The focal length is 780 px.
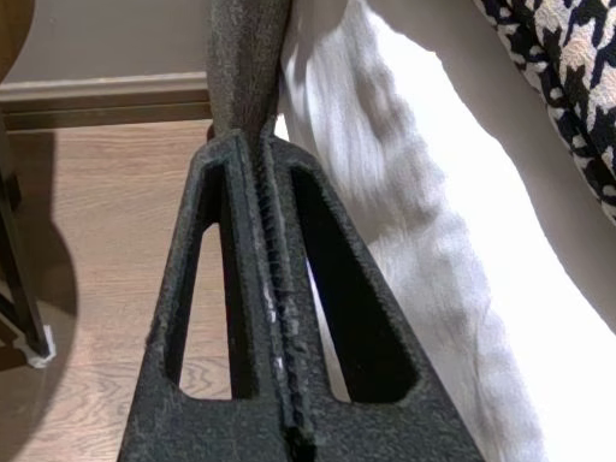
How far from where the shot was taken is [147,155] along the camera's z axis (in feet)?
3.554

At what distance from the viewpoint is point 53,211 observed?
1000 millimetres

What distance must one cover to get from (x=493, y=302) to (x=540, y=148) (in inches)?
2.63

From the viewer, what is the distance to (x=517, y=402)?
1.041 feet

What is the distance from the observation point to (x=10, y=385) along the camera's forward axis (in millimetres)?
851

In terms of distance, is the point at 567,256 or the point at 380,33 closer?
the point at 567,256

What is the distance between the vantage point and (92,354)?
2.927 ft

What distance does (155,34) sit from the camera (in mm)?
985

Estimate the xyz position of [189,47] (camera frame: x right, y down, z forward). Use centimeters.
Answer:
(-16.2, -24.7, 101.9)

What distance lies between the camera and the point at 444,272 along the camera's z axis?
1.189ft

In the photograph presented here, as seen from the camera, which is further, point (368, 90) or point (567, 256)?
point (368, 90)

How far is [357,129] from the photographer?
471 mm

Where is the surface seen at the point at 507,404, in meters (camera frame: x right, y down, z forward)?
(0.074, 0.067, 0.322)

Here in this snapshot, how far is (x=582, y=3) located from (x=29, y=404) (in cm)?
73.8

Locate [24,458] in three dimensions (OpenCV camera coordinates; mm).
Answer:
(-306, 247, 806)

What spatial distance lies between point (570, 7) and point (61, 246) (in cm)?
79.7

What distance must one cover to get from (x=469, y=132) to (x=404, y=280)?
8.2cm

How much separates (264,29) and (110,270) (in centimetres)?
44.3

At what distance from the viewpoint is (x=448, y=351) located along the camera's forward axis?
14.26 inches

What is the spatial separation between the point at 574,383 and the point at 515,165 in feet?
0.302
